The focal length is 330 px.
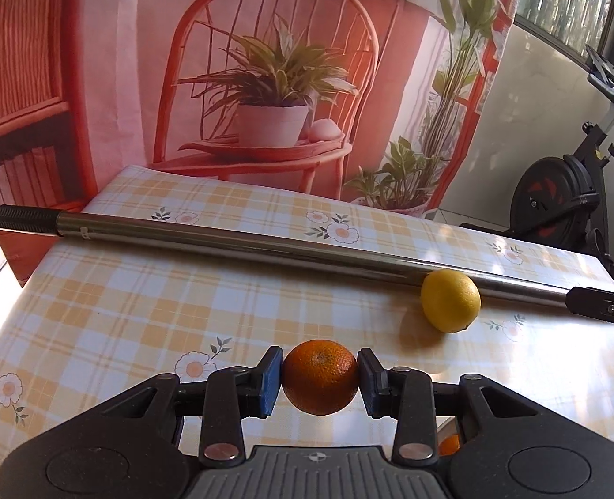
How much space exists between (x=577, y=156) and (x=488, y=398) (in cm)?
137.9

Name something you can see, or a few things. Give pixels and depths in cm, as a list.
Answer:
- table (126, 313): 24.8 cm
- orange (320, 377): 12.1 cm

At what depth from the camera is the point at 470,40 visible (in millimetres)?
654

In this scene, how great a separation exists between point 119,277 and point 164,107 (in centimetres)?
30.4

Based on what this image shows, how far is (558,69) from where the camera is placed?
0.993 m

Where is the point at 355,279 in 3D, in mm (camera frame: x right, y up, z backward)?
(48, -30, -328)

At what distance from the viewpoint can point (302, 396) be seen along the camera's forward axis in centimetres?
12.2

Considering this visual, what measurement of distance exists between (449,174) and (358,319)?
0.887 m

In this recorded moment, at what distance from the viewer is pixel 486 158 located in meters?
1.331

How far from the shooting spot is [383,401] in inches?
3.81

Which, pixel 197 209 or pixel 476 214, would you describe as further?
pixel 476 214

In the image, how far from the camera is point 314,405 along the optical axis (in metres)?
0.121

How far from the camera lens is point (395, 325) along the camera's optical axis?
29.1cm

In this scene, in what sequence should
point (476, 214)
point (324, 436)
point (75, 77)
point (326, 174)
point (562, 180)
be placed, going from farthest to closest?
point (476, 214) > point (562, 180) > point (326, 174) > point (75, 77) > point (324, 436)

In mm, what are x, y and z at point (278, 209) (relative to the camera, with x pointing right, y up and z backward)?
(-35, 50, -407)

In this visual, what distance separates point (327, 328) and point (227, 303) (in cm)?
9.0

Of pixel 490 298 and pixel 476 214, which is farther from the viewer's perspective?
pixel 476 214

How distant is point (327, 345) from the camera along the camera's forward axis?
0.133m
